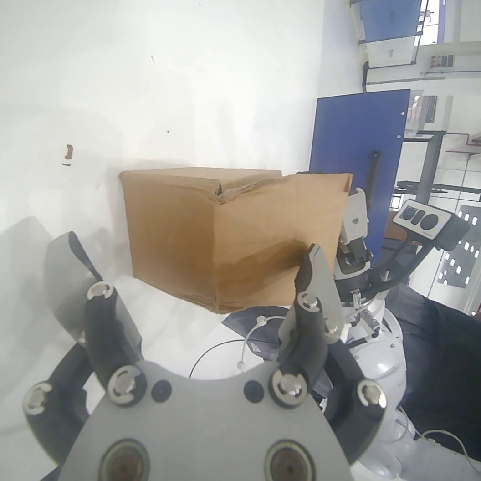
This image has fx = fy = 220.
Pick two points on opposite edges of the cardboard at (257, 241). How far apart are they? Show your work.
Actual span ≈ 14.7 cm
Edge pixels: (129, 237), (336, 244)
Span in the image = √((336 − 129)² + (244 − 237)²) = 207 px
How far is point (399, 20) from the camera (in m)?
3.014
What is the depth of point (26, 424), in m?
0.122
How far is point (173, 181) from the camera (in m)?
0.114
